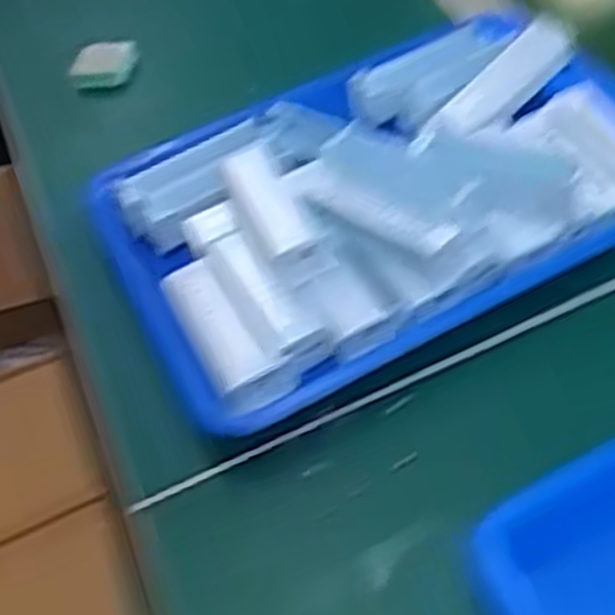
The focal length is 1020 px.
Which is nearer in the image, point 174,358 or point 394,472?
point 394,472

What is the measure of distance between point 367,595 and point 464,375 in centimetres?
13.6

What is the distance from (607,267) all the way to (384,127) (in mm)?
190

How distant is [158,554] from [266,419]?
0.082 meters

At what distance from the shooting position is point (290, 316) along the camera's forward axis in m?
0.582

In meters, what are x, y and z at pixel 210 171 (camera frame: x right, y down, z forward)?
(-0.061, -0.086, 0.650)

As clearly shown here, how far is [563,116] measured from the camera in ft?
2.060

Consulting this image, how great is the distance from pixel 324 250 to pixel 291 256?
0.071 feet

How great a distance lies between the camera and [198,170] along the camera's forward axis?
654 millimetres

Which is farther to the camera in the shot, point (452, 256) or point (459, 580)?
point (452, 256)

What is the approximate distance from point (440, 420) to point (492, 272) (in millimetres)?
89

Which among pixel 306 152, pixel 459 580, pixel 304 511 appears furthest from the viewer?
pixel 306 152

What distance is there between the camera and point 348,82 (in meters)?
0.700

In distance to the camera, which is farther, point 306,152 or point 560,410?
point 306,152

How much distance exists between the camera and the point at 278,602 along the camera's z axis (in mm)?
487

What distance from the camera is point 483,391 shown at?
1.805 ft

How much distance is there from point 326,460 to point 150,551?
0.095 m

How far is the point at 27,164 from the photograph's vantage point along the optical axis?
1293mm

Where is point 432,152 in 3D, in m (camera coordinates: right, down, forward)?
(0.073, -0.090, 0.590)

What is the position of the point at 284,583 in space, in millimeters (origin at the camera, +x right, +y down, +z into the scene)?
(-9, 127, 492)

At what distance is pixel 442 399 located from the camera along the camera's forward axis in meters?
0.546

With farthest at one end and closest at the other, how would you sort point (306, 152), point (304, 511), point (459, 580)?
point (306, 152) → point (304, 511) → point (459, 580)

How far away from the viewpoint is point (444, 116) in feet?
2.161
